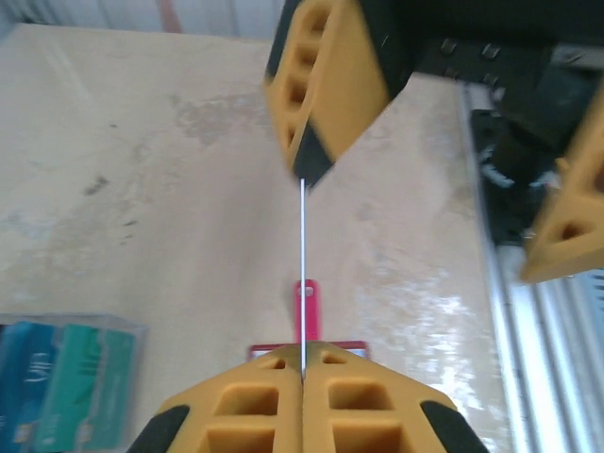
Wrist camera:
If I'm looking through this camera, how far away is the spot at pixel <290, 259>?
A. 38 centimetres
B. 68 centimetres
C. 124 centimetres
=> A
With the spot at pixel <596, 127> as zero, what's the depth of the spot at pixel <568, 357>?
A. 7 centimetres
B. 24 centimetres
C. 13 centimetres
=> B
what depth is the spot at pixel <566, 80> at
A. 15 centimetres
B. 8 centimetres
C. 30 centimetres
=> C
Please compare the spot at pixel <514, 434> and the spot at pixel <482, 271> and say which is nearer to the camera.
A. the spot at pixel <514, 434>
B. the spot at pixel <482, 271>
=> A
